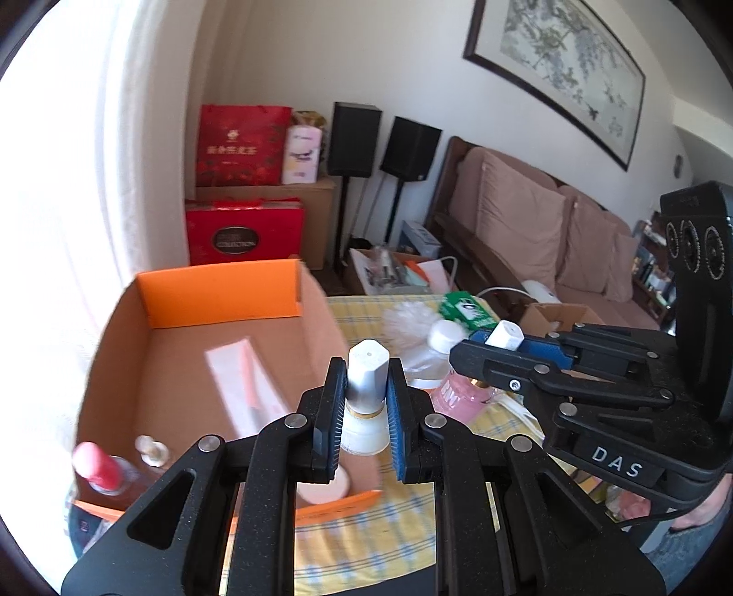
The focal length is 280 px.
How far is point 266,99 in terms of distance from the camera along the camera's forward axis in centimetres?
77.0

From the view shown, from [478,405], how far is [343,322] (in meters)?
0.30

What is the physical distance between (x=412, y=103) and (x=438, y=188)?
1.265ft

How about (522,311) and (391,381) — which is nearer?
(391,381)

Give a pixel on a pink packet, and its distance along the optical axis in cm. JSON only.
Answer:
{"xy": [248, 389], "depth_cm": 29.2}

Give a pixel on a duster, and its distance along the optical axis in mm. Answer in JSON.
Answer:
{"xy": [407, 323], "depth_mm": 375}

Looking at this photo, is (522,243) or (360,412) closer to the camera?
(360,412)

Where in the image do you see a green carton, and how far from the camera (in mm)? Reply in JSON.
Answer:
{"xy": [467, 312], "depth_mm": 437}

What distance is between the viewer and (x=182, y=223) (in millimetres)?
446

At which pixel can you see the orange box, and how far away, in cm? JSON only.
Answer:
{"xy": [220, 293], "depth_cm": 34.1}

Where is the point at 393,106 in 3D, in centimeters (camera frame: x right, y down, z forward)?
(11.4, -72.2, 90.5)

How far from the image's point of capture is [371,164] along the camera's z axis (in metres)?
0.80

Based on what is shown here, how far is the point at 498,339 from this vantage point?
126 mm

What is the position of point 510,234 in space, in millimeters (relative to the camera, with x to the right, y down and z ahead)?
(567, -234, 973)

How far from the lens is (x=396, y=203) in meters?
1.06

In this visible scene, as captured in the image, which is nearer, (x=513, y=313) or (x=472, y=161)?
(x=513, y=313)

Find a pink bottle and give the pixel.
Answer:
[458,394]

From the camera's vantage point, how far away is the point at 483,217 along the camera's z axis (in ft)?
3.22

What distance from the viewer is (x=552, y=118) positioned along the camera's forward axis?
1023 mm

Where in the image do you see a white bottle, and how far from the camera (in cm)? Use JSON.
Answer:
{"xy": [366, 429], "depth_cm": 11.9}

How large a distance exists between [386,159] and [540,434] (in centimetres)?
94.7

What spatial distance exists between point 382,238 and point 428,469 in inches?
47.21

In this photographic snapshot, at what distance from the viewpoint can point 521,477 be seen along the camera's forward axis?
5.2cm
